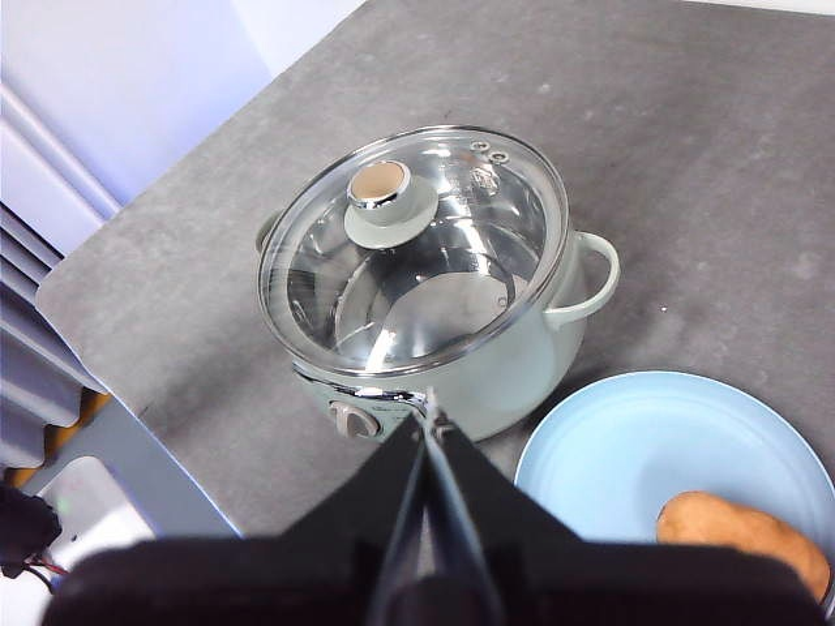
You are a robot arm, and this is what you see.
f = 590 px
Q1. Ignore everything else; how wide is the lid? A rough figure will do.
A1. 9 in

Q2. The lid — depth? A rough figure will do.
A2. 21 in

